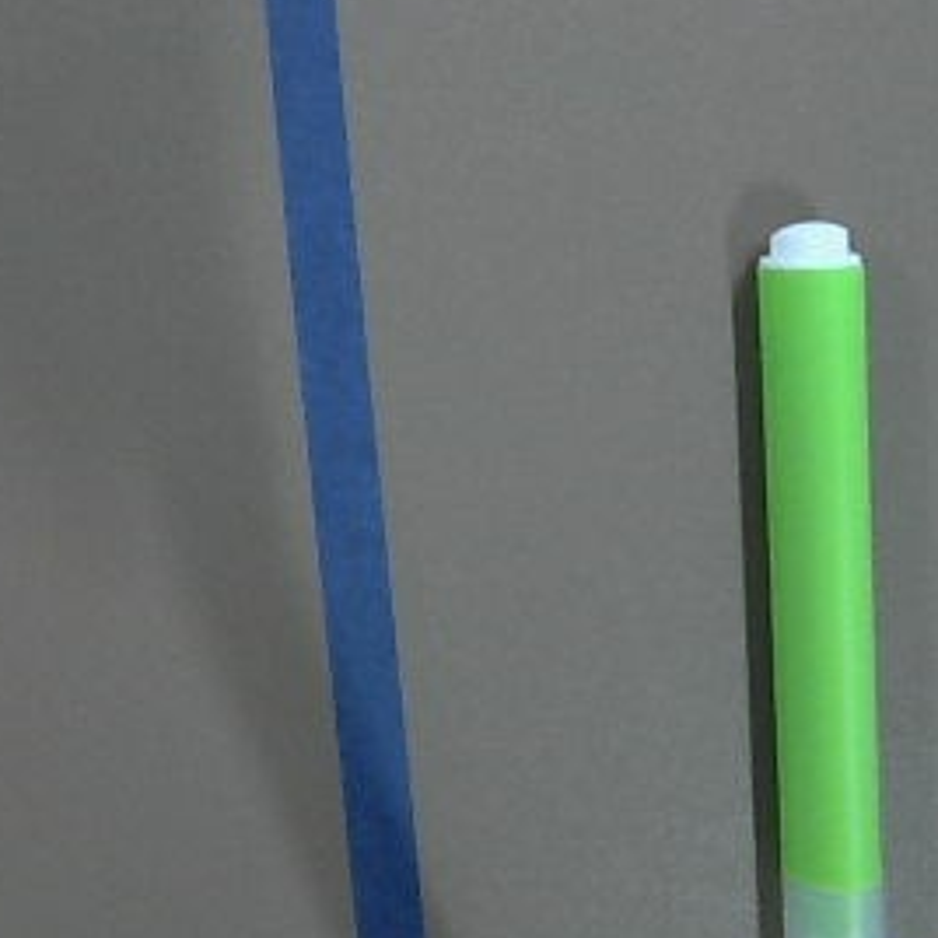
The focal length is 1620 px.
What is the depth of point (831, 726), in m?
0.240
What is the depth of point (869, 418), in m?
0.251
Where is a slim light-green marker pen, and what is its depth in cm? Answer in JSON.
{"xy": [806, 278], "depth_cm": 23.6}
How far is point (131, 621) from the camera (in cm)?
23.2
